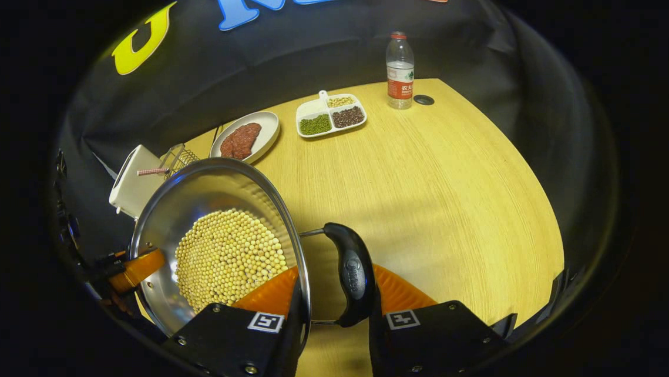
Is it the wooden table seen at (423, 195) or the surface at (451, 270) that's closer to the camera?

the surface at (451, 270)

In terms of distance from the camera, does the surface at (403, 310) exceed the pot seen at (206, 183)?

nope

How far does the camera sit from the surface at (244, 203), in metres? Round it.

0.21 metres

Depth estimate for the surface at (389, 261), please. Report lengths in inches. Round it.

8 inches

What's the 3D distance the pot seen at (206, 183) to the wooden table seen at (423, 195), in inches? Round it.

11 inches

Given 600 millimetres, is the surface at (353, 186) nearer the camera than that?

yep

